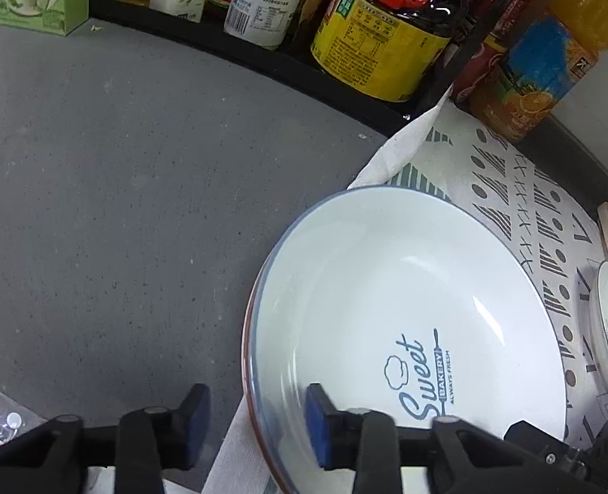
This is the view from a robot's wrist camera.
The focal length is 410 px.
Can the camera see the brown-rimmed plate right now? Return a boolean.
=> true
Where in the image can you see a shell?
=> I can't find the shell in this picture.
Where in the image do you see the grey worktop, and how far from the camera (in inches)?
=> (x=74, y=196), 7.9 in
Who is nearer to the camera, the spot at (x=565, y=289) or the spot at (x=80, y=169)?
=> Comparing the spot at (x=565, y=289) with the spot at (x=80, y=169), the nearer to the camera is the spot at (x=80, y=169).
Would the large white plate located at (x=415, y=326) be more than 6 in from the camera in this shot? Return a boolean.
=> true
